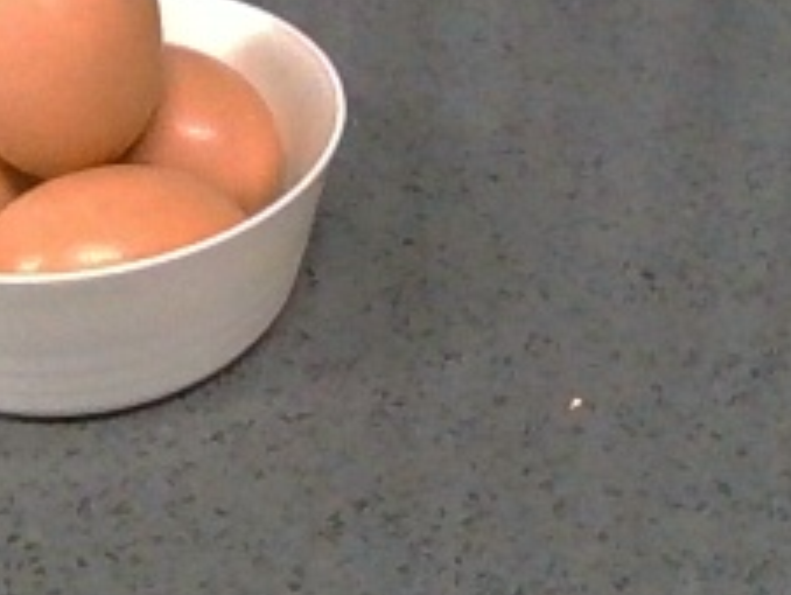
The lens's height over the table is 19 centimeters.
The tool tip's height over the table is 12 centimeters.
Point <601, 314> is 0 centimeters above the table.
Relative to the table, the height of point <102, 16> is 7 centimeters.
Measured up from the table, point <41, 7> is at 7 centimeters.
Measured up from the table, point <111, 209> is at 4 centimeters.
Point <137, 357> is 2 centimeters above the table.
